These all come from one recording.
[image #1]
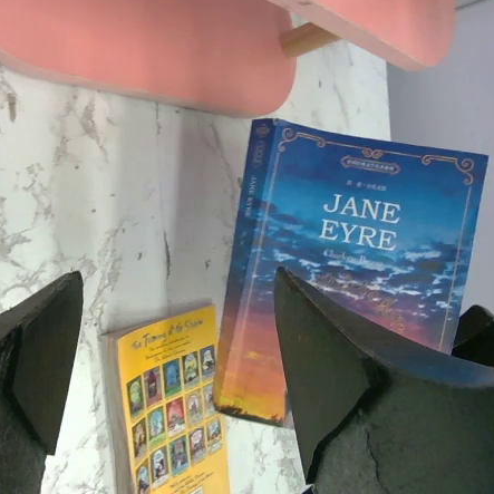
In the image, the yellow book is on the left.
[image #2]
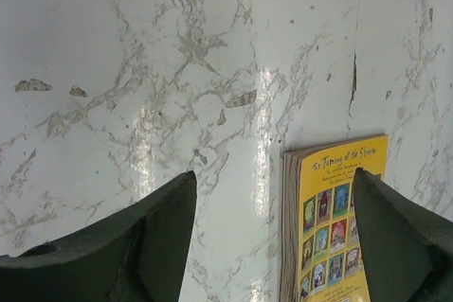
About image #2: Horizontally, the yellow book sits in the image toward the right.
